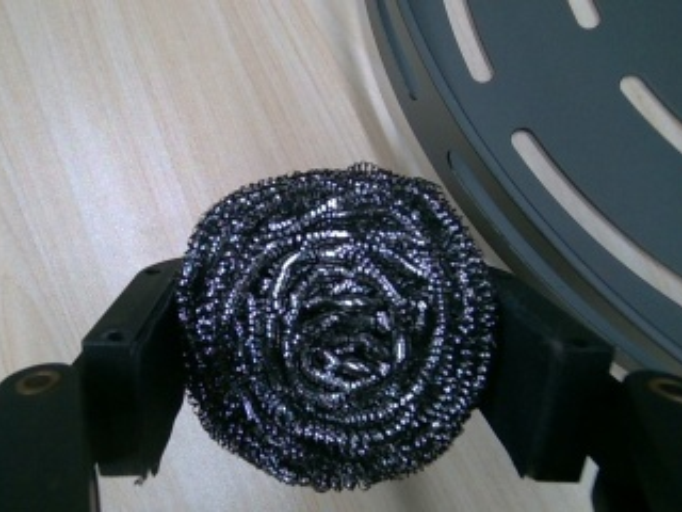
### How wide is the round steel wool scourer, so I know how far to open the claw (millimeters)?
45

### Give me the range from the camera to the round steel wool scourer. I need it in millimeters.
63

